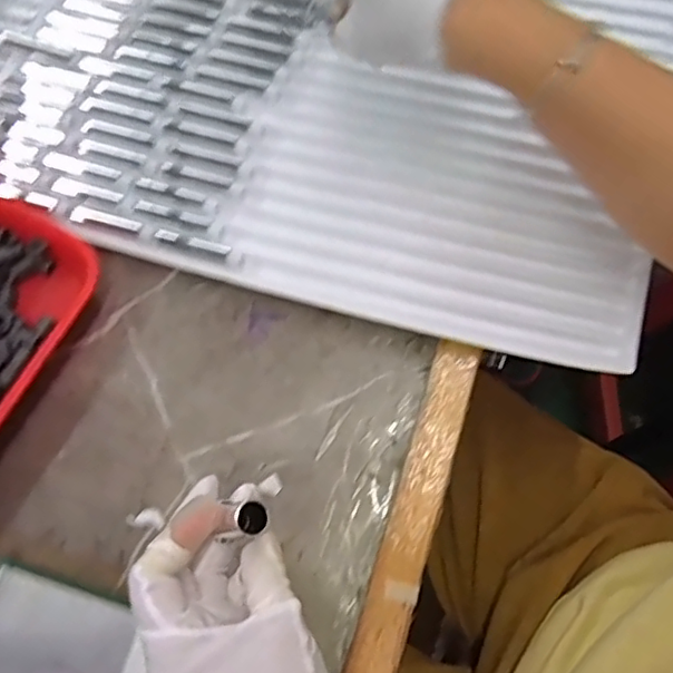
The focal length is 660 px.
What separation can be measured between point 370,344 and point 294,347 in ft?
0.172

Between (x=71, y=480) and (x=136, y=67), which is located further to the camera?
(x=136, y=67)

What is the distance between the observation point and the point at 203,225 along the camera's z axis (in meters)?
0.461

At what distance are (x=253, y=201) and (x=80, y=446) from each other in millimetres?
205

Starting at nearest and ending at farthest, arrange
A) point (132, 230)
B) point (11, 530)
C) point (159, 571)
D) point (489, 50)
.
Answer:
point (159, 571)
point (489, 50)
point (11, 530)
point (132, 230)

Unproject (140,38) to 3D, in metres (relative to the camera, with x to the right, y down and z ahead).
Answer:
(-0.148, -0.227, 0.528)

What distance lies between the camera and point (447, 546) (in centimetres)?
56.0

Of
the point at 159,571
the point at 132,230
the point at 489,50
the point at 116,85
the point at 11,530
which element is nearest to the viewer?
the point at 159,571

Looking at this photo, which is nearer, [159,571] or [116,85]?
[159,571]

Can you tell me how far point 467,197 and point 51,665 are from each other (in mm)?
385

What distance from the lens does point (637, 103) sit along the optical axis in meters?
0.345

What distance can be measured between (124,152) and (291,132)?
12.1cm

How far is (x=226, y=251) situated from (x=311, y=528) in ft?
0.633

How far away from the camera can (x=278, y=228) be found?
46.7 centimetres

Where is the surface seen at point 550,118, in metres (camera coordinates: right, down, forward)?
(0.120, -0.120, 0.369)

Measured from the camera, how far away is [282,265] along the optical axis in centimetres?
45.1

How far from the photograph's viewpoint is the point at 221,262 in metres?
0.449

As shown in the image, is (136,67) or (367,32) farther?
(136,67)

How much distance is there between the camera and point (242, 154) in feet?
1.602

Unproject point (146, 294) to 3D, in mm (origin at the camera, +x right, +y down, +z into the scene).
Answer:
(-134, -28, 477)

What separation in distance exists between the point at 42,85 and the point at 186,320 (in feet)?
0.696

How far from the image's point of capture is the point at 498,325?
1.372 feet

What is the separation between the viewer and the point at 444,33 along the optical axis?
366 millimetres
